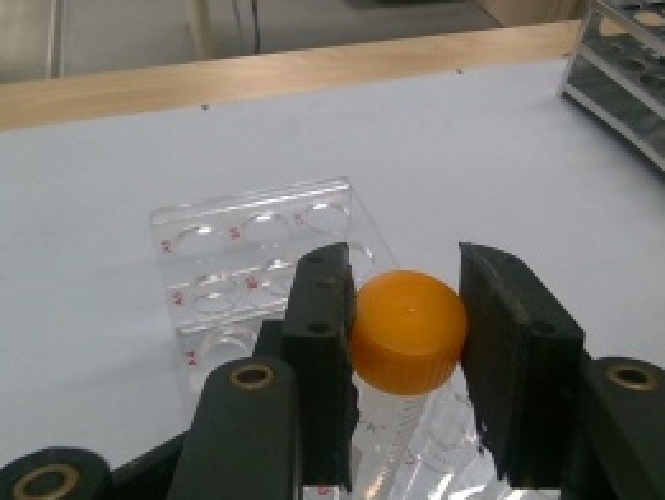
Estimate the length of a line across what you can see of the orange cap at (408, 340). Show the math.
Physical size ~ 2.2 cm
Endpoints: (408, 271), (408, 394)
Size in pixels = 394 - 271 = 123 px
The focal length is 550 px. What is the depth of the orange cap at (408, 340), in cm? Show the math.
Depth = focal length * physical size / size in pixels = 550 * 2.2 / 123 = 9.8 cm
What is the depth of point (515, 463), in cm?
8.2
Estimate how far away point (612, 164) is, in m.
0.363
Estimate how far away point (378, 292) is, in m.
0.099
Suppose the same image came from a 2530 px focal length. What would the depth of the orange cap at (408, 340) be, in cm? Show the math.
Depth = focal length * physical size / size in pixels = 2530 * 2.2 / 123 = 45.3 cm
